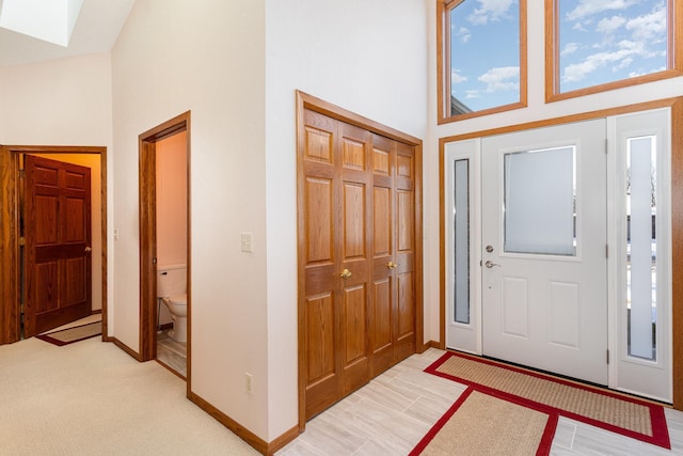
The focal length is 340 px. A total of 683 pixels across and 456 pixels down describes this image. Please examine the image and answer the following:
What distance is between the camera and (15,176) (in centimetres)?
344

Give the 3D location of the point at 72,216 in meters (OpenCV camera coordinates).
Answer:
(-3.29, -0.14, 4.13)

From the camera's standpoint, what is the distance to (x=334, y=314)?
90.6 inches

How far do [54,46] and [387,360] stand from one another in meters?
4.19

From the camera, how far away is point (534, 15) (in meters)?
2.79

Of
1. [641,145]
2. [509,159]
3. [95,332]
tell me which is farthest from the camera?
[95,332]

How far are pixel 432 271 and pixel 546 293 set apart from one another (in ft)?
3.18

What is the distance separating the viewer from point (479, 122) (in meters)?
3.06

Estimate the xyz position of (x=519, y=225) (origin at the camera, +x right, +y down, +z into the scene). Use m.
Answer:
(1.53, -0.02, 2.91)

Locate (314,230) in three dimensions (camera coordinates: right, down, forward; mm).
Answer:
(-173, 14, 2148)

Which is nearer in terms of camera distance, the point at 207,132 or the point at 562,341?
the point at 207,132

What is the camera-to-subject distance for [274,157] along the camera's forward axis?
1851 millimetres

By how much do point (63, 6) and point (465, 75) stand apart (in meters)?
3.83

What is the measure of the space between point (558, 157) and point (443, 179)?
94 centimetres

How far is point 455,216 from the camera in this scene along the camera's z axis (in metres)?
3.25

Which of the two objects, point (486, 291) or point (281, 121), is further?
point (486, 291)

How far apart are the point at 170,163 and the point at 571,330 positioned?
166 inches

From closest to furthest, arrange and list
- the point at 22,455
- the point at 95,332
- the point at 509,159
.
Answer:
the point at 22,455 → the point at 509,159 → the point at 95,332

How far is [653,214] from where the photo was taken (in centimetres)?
236

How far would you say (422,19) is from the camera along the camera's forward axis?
325 cm

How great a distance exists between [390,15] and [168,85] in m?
1.87

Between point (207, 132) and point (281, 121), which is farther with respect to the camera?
point (207, 132)

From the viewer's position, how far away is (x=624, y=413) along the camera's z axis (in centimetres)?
220
